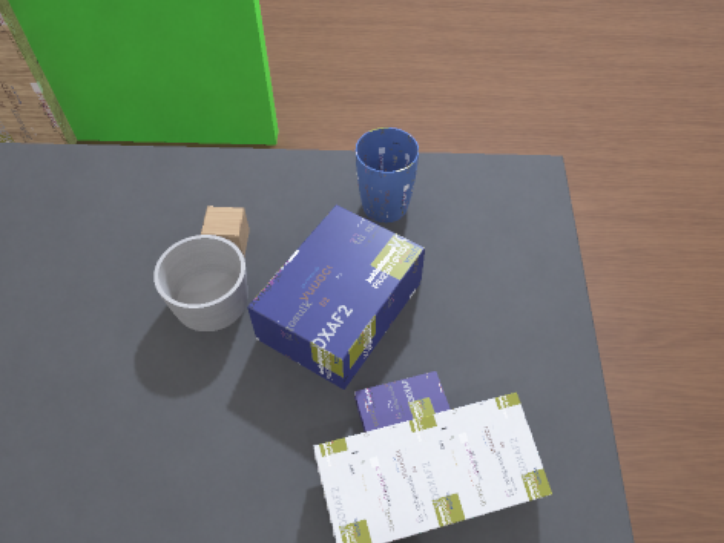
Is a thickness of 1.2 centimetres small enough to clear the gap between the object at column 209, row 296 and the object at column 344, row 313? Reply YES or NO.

YES.

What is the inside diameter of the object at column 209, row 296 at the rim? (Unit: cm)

7.0

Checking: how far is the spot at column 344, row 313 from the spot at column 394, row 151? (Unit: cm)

19.3

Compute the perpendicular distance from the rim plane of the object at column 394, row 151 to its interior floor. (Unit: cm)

6.9

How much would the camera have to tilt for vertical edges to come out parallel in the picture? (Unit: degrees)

54

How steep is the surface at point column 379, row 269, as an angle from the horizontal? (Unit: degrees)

0

